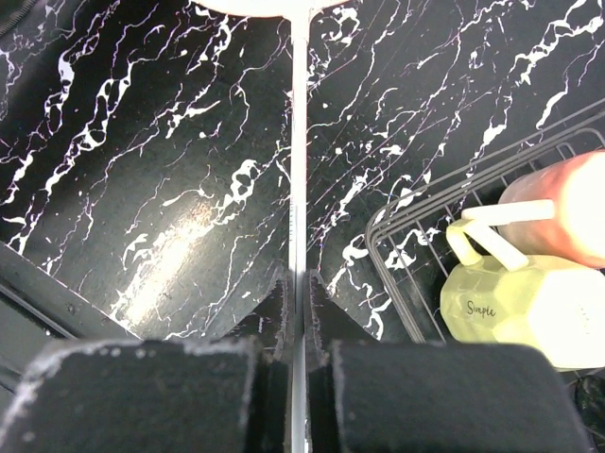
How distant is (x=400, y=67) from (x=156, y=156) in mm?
261

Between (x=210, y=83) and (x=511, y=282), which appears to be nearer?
(x=511, y=282)

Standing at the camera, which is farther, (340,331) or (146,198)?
(146,198)

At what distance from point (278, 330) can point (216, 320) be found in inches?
11.15

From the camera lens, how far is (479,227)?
27.3cm

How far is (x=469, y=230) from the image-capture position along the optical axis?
0.276 meters

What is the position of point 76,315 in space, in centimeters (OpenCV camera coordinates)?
(-22.3, 8.2, 35.4)

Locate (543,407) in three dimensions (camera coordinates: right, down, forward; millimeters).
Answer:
(20, 15, 30)

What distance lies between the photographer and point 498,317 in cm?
24.0

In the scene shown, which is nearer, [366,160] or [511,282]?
[511,282]

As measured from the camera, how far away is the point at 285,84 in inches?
14.67

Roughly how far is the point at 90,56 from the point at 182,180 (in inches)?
6.51

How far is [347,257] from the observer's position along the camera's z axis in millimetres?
356

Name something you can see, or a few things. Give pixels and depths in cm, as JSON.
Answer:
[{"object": "yellow-green cup", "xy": [529, 302], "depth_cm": 22.2}, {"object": "peach lid", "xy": [562, 212], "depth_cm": 25.0}]

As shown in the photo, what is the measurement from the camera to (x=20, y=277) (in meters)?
0.359

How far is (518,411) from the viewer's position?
0.099 feet

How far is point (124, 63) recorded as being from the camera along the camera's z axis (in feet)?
1.231

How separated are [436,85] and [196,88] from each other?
0.243m
